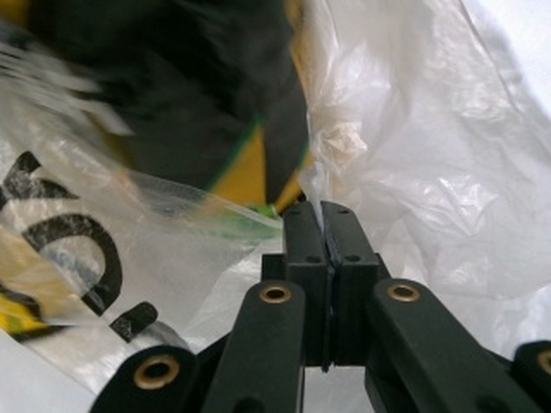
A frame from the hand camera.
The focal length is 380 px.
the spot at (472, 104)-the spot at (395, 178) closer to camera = The spot at (395, 178).
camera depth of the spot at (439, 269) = 16.9 cm.
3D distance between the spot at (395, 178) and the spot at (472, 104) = 8.0 cm.
